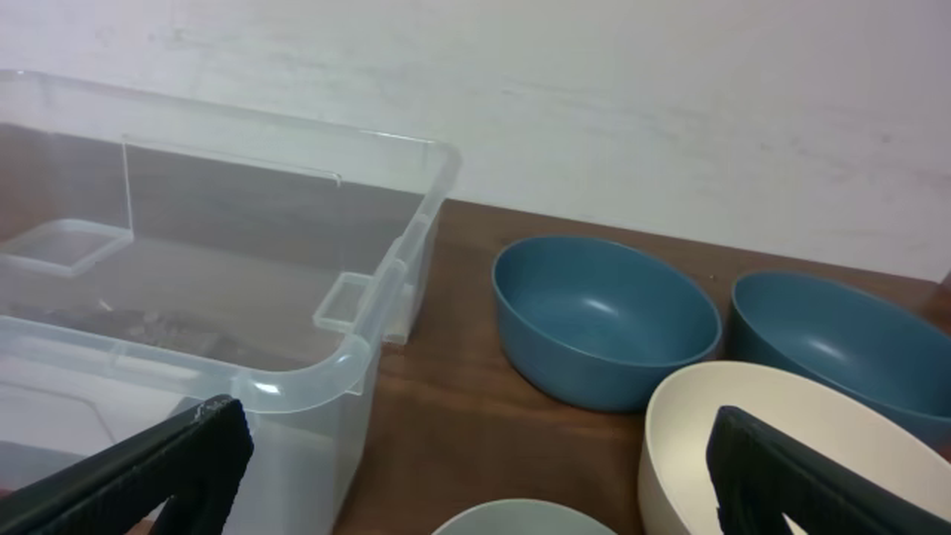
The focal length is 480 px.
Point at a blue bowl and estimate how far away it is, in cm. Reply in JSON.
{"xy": [609, 320], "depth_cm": 41.6}
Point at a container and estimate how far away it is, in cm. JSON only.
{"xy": [219, 229], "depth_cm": 43.1}
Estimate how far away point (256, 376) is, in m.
0.153
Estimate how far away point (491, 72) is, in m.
0.516
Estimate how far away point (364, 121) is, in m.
0.564
